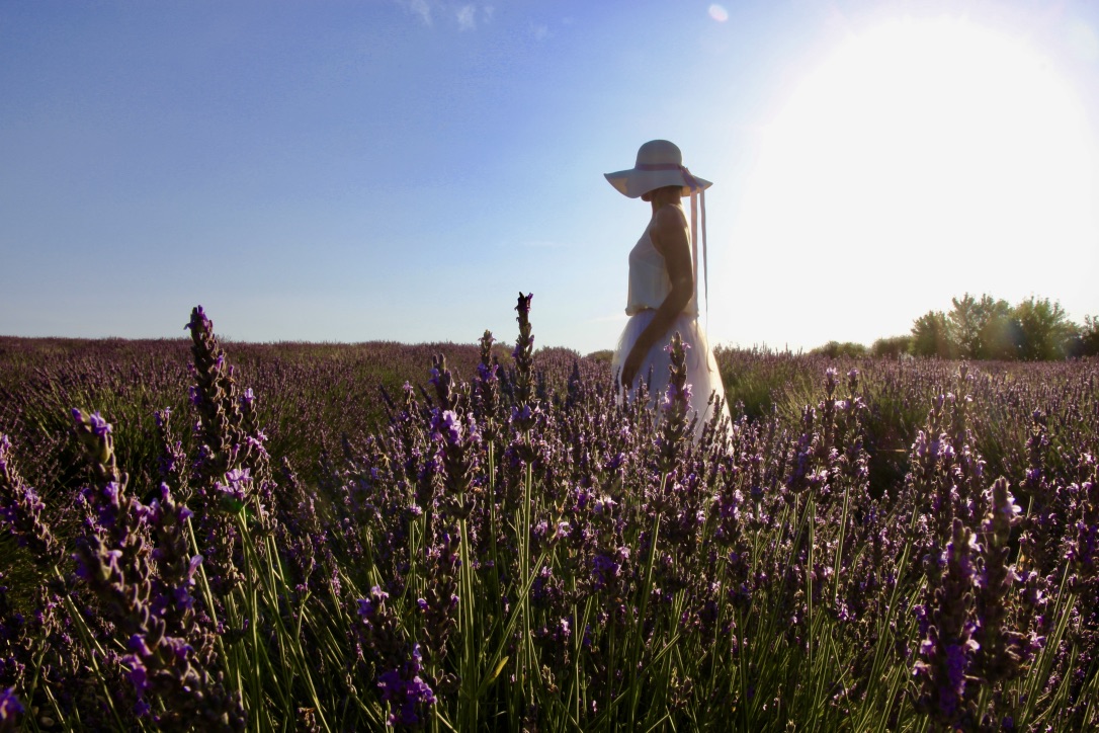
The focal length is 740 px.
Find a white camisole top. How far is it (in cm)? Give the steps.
Pixel: (650, 279)
Opposite edges: (638, 240), (659, 307)
Span in pixels = √((659 - 638)² + (307 - 240)²) = 70 px
Physical span ≈ 27.4 cm
Depth = focal length · physical span / span in pixels = 740 · 27.4 / 70 = 289.7 cm
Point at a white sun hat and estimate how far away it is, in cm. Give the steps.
Pixel: (663, 175)
Opposite edges: (641, 146), (709, 307)
Span in pixels = √((709 - 641)² + (307 - 146)²) = 175 px
Physical span ≈ 70.4 cm
Depth = focal length · physical span / span in pixels = 740 · 70.4 / 175 = 297.7 cm
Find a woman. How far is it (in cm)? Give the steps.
Pixel: (665, 280)
Opposite edges: (656, 140), (695, 434)
Span in pixels = √((695 - 656)² + (434 - 140)²) = 297 px
Physical span ≈ 114.8 cm
Depth = focal length · physical span / span in pixels = 740 · 114.8 / 297 = 286.0 cm
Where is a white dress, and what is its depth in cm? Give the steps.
Pixel: (684, 322)
Opposite edges: (633, 247), (701, 427)
Span in pixels = √((701 - 633)² + (427 - 247)²) = 192 px
Physical span ≈ 75.0 cm
Depth = focal length · physical span / span in pixels = 740 · 75.0 / 192 = 289.1 cm
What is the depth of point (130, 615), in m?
0.819
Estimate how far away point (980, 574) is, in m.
0.865
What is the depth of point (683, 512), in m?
1.234
